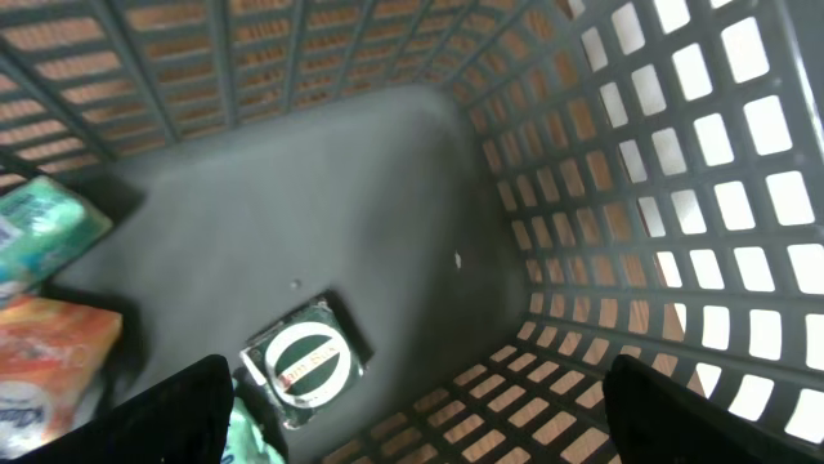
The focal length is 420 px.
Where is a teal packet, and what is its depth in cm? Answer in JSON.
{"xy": [53, 224], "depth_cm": 20.8}
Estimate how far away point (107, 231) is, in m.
0.254
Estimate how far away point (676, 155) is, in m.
0.227
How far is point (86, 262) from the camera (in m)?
0.254
